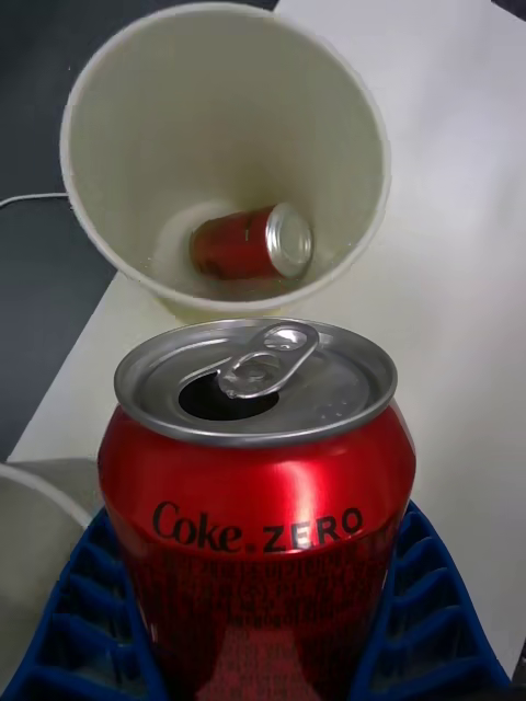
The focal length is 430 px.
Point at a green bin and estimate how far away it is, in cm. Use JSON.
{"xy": [122, 154], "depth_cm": 34.0}
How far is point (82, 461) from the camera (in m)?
0.426
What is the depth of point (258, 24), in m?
0.292
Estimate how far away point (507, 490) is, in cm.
51.7
